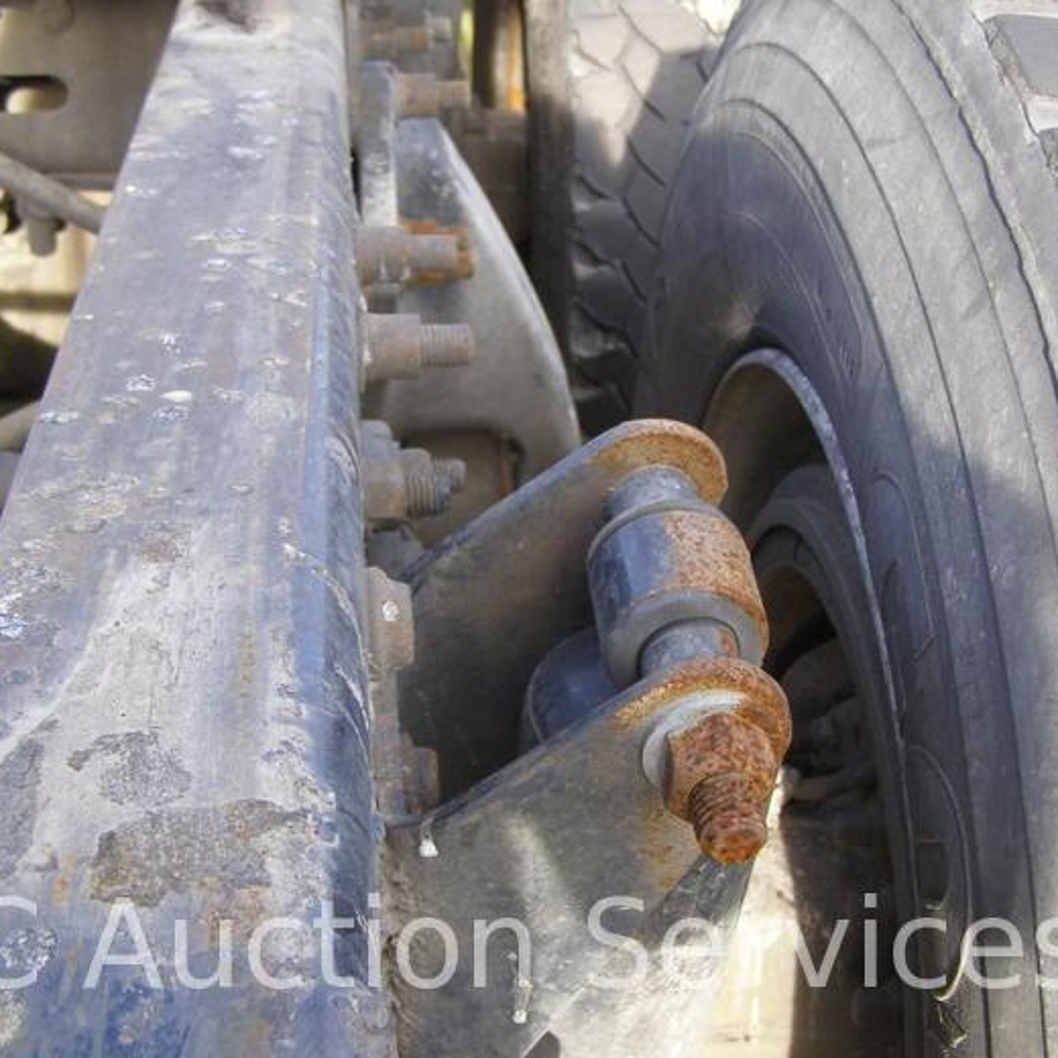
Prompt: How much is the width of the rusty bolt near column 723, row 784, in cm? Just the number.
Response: 3.1

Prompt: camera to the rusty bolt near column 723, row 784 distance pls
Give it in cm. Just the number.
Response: 59.0

